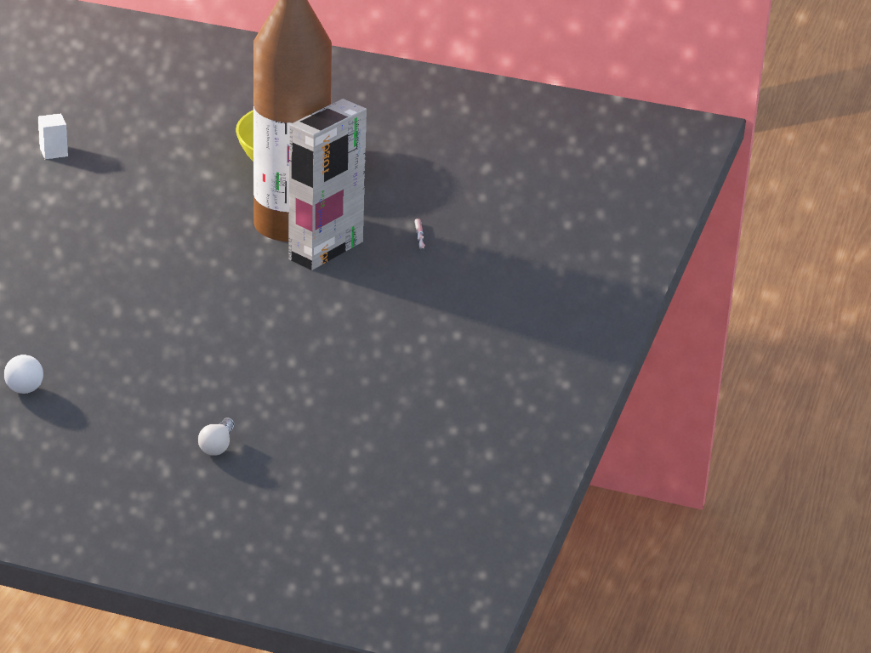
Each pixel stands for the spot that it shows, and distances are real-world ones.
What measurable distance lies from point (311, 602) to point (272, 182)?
66.2cm

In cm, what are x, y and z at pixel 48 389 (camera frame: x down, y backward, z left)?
(6.6, -230.7, 40.1)

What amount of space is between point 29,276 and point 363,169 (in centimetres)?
39.6

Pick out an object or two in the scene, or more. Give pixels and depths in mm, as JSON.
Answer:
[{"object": "bulb", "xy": [216, 437], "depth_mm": 2203}]

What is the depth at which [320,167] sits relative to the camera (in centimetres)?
246.7

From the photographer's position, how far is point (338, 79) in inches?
115.86

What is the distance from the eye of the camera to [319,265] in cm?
253.6

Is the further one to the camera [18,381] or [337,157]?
[337,157]

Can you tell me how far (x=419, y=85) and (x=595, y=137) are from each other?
0.260 m

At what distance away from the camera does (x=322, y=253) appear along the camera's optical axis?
2.533 meters

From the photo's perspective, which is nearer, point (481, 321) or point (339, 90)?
point (481, 321)

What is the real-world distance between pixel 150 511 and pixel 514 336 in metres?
0.492

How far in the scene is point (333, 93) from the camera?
2.909 m

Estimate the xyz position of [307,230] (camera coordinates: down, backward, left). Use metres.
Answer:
(-0.108, -2.505, 0.144)

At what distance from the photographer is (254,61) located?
249.0 centimetres

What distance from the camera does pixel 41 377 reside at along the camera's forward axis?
228.9 centimetres

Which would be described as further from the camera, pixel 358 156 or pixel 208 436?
pixel 358 156

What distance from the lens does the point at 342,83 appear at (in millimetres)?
2933
